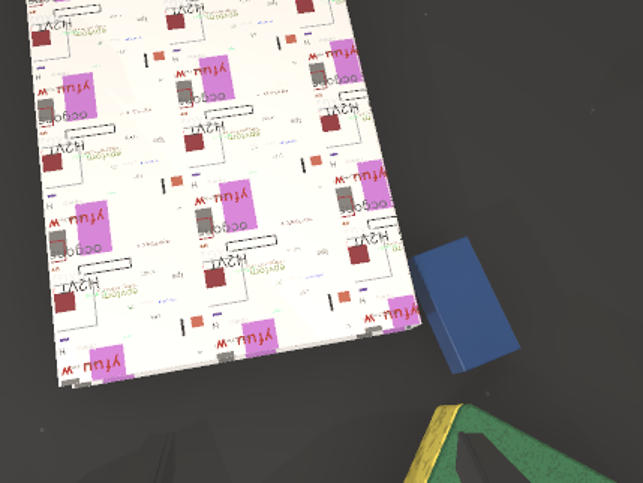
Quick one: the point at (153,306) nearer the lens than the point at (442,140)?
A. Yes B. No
A. Yes
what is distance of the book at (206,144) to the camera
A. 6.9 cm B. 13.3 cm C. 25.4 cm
C. 25.4 cm
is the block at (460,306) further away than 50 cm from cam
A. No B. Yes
A. No
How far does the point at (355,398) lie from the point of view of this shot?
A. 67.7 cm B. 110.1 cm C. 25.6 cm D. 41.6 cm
C. 25.6 cm
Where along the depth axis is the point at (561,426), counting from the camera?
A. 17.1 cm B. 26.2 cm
B. 26.2 cm
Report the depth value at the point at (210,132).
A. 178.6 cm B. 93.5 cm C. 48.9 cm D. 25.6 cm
D. 25.6 cm
